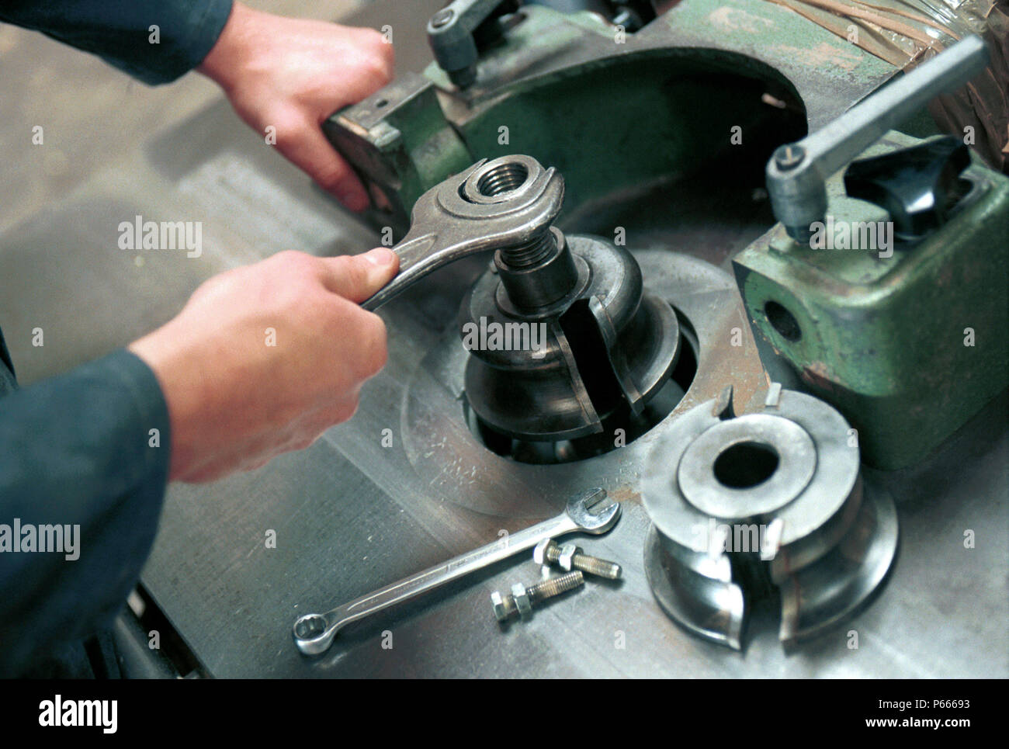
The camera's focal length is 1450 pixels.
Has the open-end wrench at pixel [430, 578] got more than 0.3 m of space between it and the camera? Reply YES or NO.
YES.
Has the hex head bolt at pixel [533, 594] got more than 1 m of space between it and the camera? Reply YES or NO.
NO.
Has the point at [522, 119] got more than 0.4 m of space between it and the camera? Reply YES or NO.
YES.
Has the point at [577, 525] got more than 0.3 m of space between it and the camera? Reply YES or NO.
YES.
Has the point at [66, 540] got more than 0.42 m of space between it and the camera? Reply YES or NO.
YES.
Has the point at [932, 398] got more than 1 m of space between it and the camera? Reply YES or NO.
NO.
